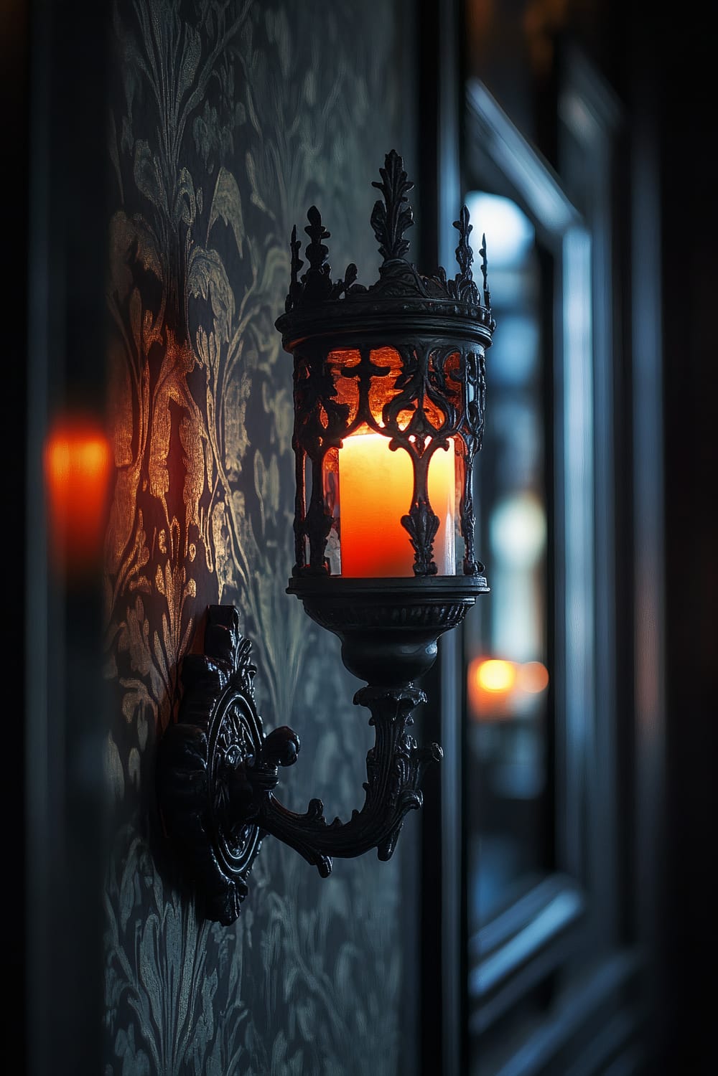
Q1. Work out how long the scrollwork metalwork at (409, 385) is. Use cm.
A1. 21.0 cm or so.

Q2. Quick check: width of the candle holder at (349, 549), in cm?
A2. 9.9 cm

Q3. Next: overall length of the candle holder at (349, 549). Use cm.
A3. Looks like 39.5 cm.

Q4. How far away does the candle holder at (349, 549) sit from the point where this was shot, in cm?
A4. Close to 84.1 cm.

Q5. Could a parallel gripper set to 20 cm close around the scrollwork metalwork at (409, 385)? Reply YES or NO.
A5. YES

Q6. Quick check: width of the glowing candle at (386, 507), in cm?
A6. My estimate is 5.7 cm.

